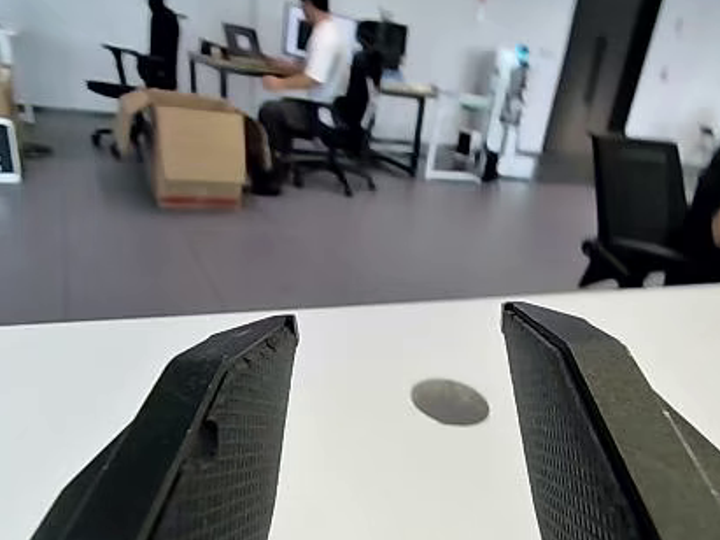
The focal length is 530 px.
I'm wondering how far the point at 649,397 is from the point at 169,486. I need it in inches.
2.2 inches

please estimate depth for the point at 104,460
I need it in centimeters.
5.8 centimeters

